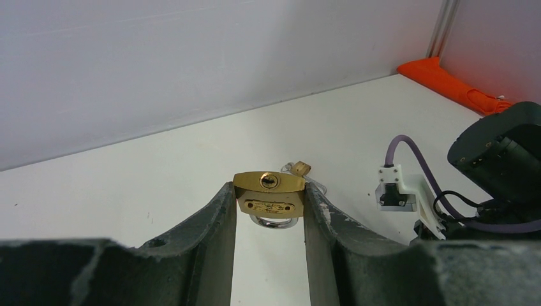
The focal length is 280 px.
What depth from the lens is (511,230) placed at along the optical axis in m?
0.23

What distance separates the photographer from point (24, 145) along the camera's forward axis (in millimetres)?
580

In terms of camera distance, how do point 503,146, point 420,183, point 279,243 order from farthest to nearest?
point 279,243 → point 420,183 → point 503,146

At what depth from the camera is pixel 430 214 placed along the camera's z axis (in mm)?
266

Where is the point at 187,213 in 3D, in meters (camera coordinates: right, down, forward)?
(-0.146, 0.101, 0.461)

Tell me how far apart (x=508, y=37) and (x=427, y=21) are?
19.6 centimetres

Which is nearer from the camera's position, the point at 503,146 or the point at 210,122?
the point at 503,146

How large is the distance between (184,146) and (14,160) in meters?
0.36

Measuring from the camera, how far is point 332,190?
1.583ft

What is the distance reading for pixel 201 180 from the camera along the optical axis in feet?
1.70

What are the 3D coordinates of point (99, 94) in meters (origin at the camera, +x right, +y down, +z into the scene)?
(-0.368, -0.124, 0.572)

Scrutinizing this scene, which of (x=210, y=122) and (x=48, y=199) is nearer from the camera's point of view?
(x=48, y=199)

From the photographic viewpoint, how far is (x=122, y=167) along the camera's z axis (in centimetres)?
56.0

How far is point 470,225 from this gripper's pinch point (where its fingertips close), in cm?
22.0

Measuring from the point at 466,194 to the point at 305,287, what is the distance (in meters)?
0.32

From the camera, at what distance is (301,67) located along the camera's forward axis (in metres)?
0.71

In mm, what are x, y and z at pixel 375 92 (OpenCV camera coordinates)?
(265, -161, 725)

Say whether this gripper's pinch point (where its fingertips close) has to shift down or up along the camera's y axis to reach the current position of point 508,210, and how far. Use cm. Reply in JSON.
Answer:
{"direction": "down", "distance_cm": 3.0}

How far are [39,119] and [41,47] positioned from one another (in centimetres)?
15.3

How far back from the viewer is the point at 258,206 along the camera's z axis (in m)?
0.14

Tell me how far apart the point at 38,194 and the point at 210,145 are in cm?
33.0

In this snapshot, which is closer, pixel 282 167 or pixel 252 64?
pixel 282 167

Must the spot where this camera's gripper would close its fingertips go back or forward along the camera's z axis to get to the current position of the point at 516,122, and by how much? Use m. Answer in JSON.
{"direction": "forward", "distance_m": 0.050}

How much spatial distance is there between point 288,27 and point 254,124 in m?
0.24

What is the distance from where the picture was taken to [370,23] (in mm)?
703

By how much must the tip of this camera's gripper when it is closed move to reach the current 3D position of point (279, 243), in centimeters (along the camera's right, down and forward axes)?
(0.8, 11.5, 26.1)

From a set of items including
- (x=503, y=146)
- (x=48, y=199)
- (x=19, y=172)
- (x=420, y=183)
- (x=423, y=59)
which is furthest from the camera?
(x=423, y=59)
